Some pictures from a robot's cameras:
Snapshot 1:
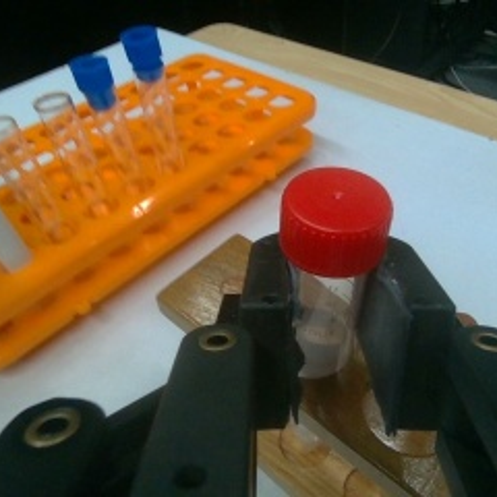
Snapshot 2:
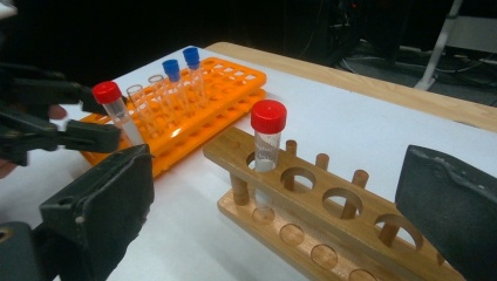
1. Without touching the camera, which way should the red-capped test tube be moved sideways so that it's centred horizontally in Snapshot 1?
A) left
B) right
A) left
